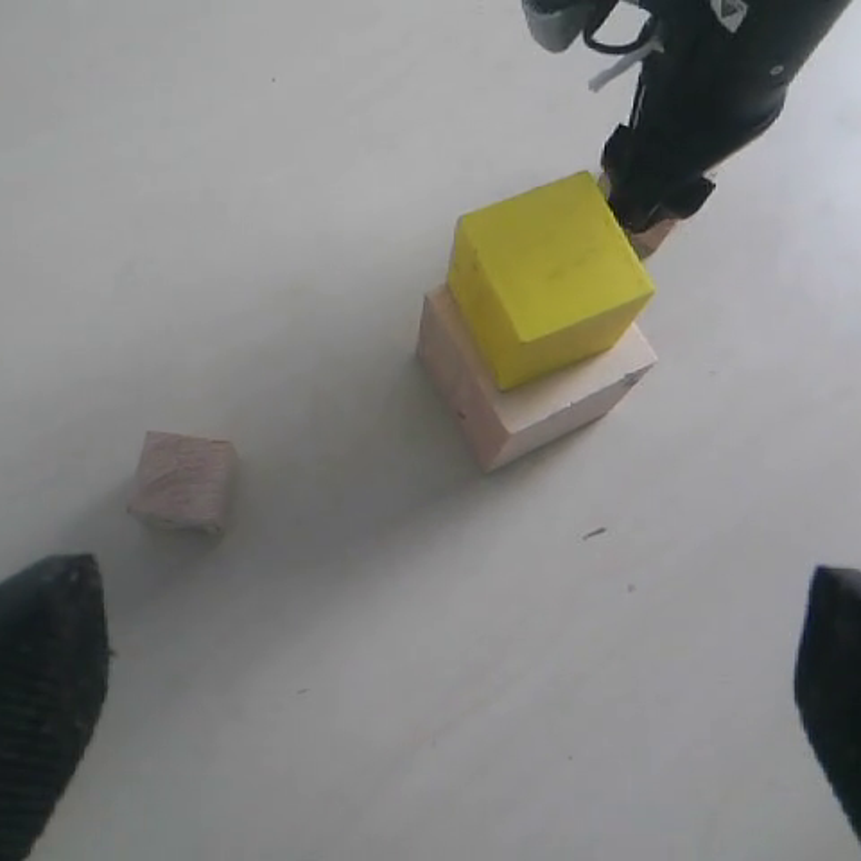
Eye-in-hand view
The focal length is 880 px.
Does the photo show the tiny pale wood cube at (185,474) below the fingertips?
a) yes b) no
b)
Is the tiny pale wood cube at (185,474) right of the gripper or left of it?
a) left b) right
a)
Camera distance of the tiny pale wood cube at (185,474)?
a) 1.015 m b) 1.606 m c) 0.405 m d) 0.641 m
c)
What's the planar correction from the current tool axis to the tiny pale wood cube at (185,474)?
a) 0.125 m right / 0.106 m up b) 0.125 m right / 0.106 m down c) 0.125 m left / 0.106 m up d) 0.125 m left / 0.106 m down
d)
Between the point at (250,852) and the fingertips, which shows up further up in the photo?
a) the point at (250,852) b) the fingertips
b)
